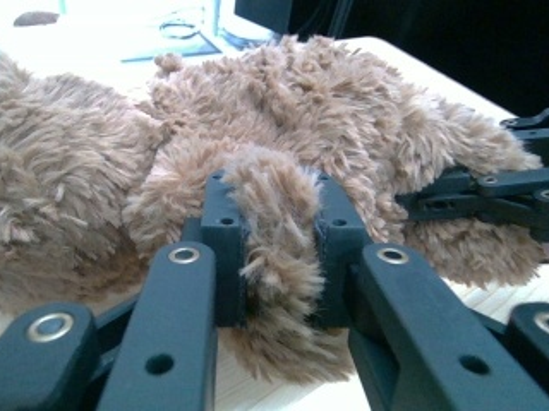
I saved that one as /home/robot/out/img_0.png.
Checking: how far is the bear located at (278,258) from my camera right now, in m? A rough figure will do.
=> 0.09
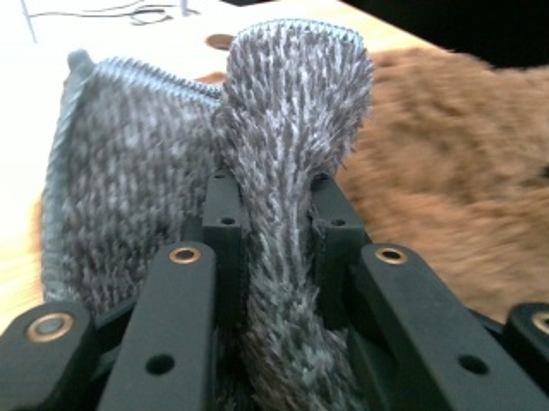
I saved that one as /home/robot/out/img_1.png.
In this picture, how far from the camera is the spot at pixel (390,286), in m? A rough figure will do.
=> 0.07
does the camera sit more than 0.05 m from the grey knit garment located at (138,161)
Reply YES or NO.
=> YES.
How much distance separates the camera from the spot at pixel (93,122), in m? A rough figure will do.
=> 0.11
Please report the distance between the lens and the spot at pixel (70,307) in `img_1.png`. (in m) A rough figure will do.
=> 0.06
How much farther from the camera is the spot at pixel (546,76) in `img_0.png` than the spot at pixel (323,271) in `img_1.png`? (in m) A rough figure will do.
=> 0.98
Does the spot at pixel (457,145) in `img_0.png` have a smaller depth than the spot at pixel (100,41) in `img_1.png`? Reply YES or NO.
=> YES.
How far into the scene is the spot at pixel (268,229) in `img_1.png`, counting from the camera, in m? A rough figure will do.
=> 0.09
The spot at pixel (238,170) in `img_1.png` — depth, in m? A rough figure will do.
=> 0.10
